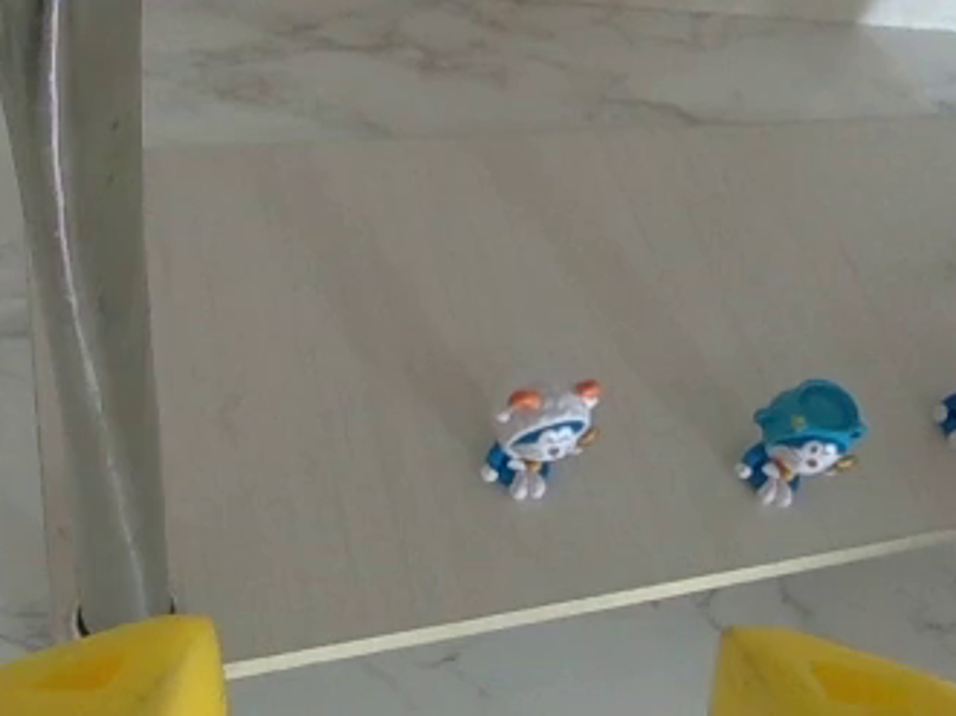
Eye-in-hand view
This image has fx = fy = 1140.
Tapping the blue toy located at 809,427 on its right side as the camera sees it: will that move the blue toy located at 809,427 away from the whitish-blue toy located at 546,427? No.
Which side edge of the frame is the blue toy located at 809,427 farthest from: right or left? Left.
